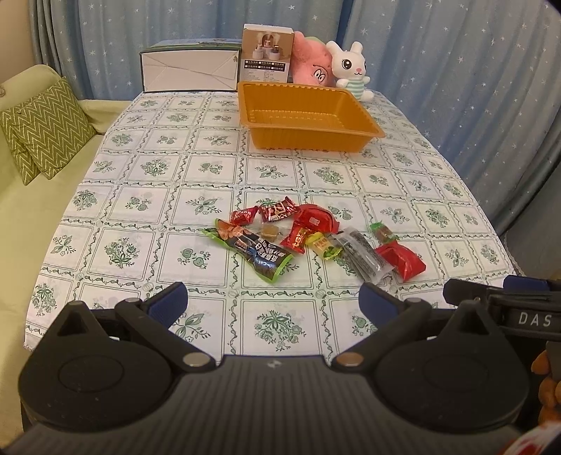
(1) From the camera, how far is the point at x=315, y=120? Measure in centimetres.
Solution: ~56.7 cm
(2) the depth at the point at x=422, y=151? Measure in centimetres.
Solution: ~56.5 cm
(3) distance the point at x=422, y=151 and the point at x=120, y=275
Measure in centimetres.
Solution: ~67.6 cm
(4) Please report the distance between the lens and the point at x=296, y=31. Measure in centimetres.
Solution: ~56.6 cm
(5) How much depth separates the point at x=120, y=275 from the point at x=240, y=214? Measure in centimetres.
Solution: ~6.9 cm
